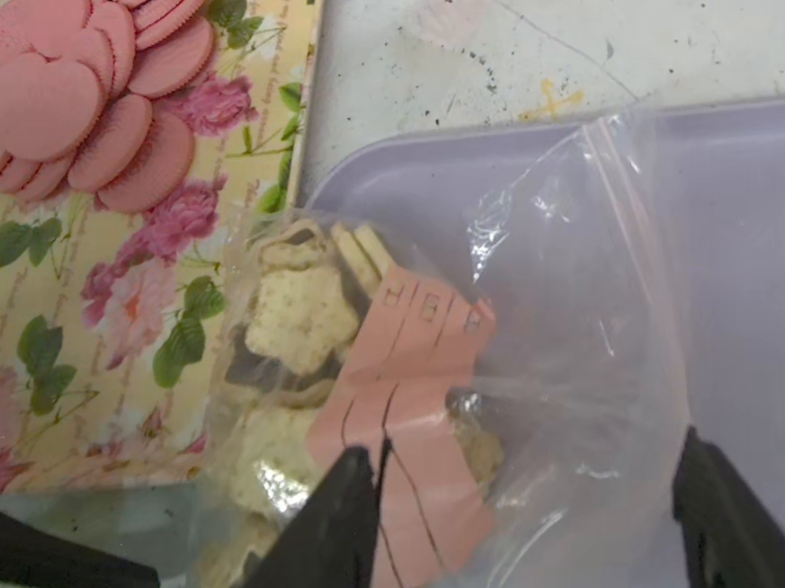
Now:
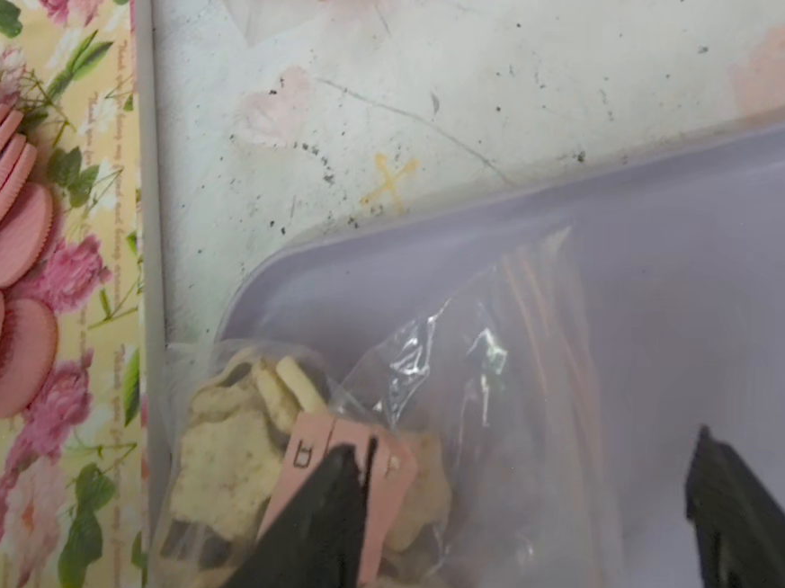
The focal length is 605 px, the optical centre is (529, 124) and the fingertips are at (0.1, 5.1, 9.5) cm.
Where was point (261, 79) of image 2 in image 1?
out of view
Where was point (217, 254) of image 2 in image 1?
[365, 126]
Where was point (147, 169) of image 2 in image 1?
[318, 33]
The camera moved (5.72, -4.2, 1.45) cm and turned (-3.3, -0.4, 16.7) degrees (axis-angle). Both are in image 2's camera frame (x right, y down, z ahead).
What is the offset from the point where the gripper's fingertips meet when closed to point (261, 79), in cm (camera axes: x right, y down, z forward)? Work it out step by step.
Same point in image 1: out of view, so can't triangulate
Estimated depth ≈ 25.7 cm
Right of the camera = (x - centre x) * depth / focal length = (261 - 529) * 25.7 / 605 = -11.4 cm
Down from the camera = (y - centre y) * depth / focal length = (79 - 124) * 25.7 / 605 = -1.9 cm
Offset = (right, down, depth) - fingertips = (-11.4, -1.9, 25.7) - (0.1, 5.1, 9.5) = (-11.5, -7.0, 16.2) cm
Between the fingers? no
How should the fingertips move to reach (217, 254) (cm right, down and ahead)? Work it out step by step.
Same point in image 1: (365, 126)
Lens distortion: small
Corrected for the turn = (365, 126) rotated by (3.3, 0.4, -16.7) degrees = (372, 138)
Shift in x = 372 - 217 = 155 px
Pixels from centre = 372 - 529 = -157 px
Depth = (focal length * move right - pixels from centre * move ahead) / shift = (605 * 5.72 - (-157) * 1.45) / 155 = (3460.6 - (-227.65)) / 155 = 3688.25 / 155 = 23.8 cm
Right of the camera ≈ -12.3 cm
Down from the camera ≈ 4.8 cm
Offset = (right, down, depth) - fingertips = (-12.3, 4.8, 23.8) - (0.1, 5.1, 9.5) = (-12.4, -0.3, 14.3) cm
Between the fingers? no
